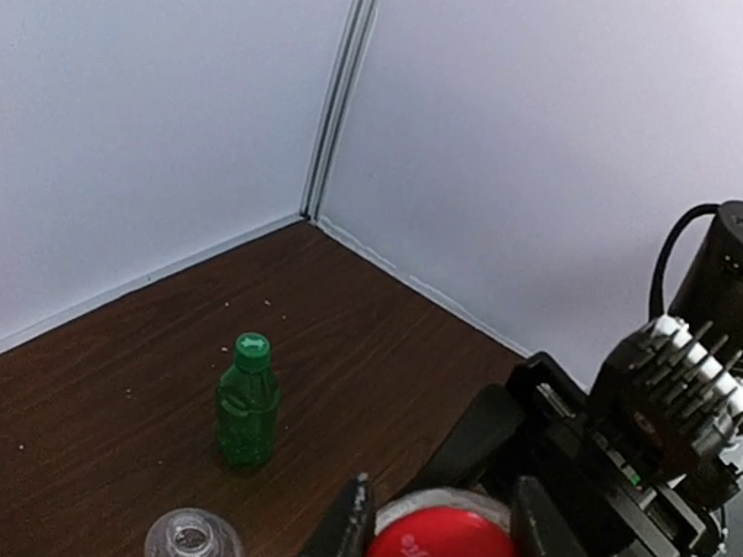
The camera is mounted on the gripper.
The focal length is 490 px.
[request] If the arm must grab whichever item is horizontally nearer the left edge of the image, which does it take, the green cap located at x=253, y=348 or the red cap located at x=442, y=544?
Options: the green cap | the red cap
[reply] the green cap
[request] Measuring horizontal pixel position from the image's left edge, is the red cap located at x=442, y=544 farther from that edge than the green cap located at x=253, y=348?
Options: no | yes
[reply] yes
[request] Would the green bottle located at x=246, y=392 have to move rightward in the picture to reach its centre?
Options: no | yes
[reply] yes
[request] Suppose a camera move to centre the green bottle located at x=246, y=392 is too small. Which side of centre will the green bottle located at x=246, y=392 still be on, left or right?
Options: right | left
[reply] left
